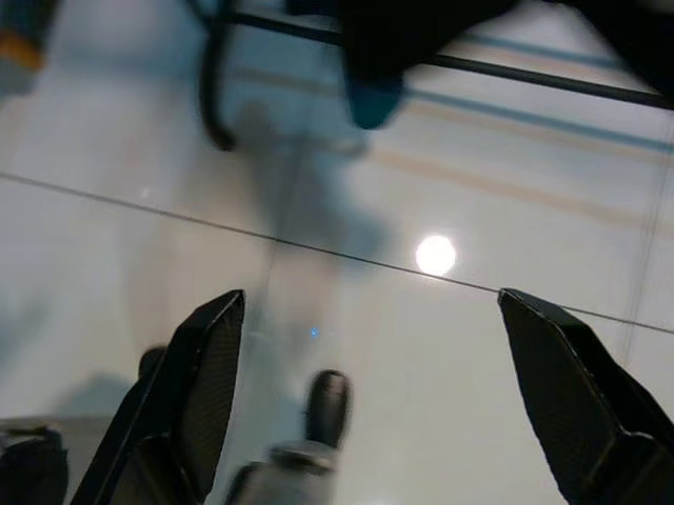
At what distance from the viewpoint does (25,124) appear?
0.802 meters

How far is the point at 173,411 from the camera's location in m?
0.070

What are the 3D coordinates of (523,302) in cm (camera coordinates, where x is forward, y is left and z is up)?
(10.2, -4.5, -1.3)

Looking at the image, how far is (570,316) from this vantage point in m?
0.090

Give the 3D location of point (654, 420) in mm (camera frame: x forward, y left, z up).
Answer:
(69, -51, -28)

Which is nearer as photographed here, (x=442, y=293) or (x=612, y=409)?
(x=612, y=409)

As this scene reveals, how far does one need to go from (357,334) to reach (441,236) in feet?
0.648

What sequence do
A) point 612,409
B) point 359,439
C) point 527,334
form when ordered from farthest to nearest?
point 359,439
point 527,334
point 612,409

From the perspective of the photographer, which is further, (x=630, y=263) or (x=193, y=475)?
(x=630, y=263)

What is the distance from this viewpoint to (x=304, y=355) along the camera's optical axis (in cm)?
64.7

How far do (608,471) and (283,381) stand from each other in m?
0.610

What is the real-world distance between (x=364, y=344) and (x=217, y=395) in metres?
0.572

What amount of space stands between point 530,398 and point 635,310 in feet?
2.185

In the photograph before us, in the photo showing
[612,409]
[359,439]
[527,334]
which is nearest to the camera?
[612,409]

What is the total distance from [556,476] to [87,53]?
99.6 cm

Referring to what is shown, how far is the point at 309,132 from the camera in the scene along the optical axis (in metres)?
0.698

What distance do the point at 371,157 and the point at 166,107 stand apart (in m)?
0.396

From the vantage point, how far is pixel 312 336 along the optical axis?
2.132ft

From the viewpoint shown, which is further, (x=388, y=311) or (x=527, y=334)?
(x=388, y=311)

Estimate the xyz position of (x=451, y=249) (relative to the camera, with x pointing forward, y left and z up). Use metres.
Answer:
(0.651, -0.174, -0.005)

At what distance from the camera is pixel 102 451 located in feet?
0.218

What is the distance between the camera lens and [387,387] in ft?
2.073

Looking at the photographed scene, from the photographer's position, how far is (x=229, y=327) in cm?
9.9
